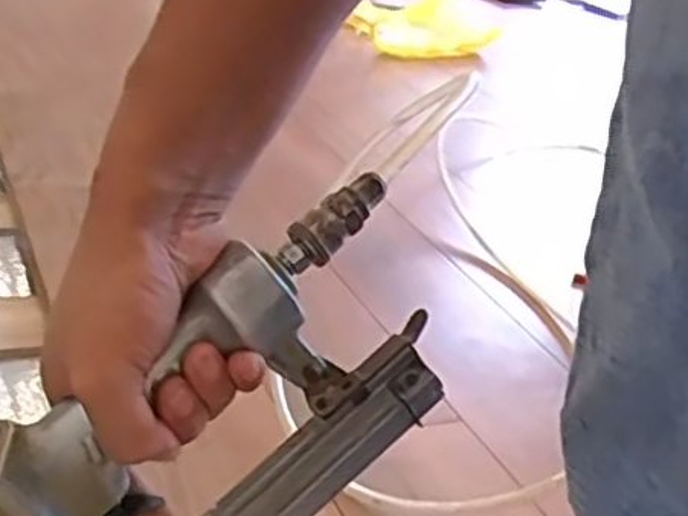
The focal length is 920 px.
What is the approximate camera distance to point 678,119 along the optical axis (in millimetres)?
249

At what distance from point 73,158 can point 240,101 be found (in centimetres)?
62.0

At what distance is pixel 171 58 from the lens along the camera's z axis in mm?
366

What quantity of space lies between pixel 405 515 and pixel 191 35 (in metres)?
0.338

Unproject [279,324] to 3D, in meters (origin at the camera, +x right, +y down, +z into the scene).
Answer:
(-0.029, 0.030, 0.408)

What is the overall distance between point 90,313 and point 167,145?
0.247ft

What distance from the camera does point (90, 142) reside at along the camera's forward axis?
3.215 feet

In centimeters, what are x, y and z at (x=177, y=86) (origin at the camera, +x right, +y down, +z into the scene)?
(-6.7, -6.8, 36.8)

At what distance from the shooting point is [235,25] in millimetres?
369

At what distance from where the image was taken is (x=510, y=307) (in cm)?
88.0

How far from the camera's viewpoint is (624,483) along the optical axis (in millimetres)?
298

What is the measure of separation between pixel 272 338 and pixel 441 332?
0.441 metres

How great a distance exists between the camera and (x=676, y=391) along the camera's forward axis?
0.269m

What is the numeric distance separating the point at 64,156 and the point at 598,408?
0.764 m

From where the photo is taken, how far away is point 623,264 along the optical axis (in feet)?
0.920

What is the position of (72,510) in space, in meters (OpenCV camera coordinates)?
(-0.120, 0.112, 0.396)

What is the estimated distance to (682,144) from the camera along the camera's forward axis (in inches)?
9.90
